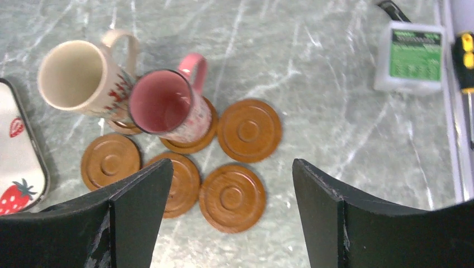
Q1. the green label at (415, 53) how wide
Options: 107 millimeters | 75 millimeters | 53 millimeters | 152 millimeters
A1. 75 millimeters

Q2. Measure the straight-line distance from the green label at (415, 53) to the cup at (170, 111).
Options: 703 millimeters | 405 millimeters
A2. 405 millimeters

